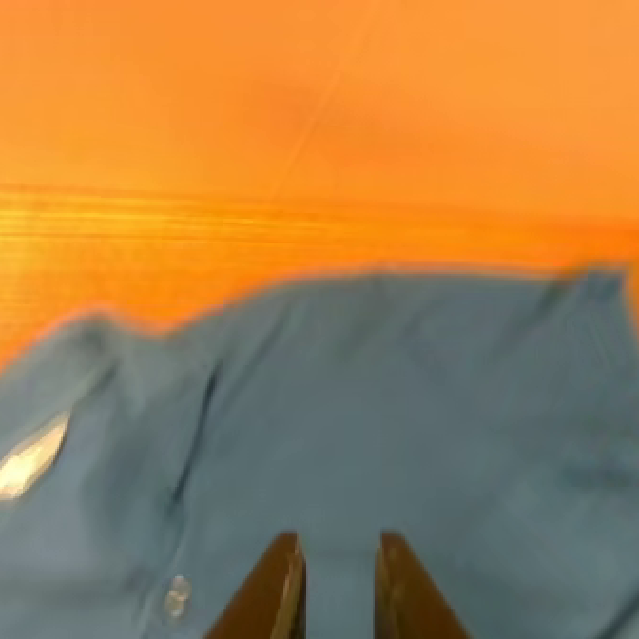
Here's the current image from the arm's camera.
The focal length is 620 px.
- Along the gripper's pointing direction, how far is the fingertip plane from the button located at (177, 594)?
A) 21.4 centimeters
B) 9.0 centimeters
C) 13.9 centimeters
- C)
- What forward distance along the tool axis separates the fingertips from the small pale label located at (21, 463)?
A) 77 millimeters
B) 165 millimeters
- B)
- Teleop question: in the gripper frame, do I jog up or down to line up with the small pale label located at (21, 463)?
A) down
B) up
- A)
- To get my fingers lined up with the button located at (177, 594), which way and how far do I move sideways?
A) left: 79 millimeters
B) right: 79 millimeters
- A)
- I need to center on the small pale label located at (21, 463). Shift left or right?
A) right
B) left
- B)
